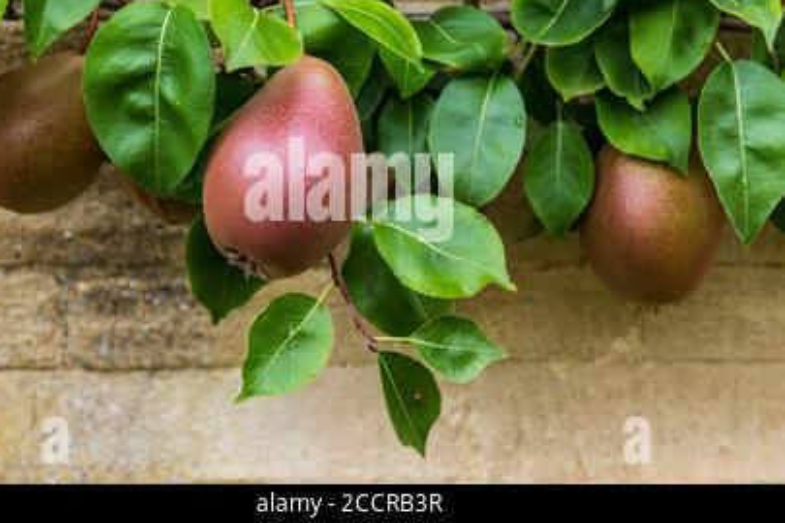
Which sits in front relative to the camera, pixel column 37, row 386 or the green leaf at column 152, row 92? the green leaf at column 152, row 92
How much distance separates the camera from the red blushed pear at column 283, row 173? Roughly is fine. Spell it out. seventy-six centimetres
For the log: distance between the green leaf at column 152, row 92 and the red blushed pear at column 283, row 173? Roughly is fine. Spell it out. eight centimetres
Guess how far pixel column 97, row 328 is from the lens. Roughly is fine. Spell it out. ninety-nine centimetres
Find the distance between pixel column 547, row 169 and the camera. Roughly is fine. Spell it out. ninety centimetres
